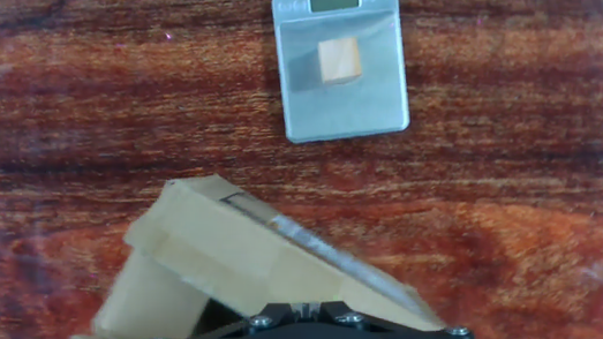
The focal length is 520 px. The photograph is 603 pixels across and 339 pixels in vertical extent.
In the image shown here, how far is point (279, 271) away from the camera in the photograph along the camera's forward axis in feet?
0.880

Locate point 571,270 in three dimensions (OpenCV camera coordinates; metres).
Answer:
(0.238, 0.089, 0.457)

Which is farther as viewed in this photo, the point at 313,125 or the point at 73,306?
the point at 73,306

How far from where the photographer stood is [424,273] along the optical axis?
1.519ft

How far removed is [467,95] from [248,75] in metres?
0.193

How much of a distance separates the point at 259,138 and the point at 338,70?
0.320 ft

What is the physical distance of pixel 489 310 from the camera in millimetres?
462

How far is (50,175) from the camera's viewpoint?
0.474 metres

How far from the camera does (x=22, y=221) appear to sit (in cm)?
47.8

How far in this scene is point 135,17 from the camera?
46.4 cm

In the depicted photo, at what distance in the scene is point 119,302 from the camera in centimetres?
30.3

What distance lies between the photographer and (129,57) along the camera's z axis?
0.466 m

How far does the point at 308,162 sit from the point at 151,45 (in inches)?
6.78

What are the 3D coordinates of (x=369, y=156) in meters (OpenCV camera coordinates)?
(0.060, -0.012, 0.461)

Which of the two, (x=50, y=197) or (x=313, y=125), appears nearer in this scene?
(x=313, y=125)

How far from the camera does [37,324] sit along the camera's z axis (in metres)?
0.481

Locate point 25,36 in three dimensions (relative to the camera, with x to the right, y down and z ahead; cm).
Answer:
(-24.4, -11.8, 46.9)

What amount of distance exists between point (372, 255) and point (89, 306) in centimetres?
26.2

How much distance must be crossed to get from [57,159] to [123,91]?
3.40 inches

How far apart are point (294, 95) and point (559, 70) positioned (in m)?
0.230

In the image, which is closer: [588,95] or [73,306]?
[588,95]
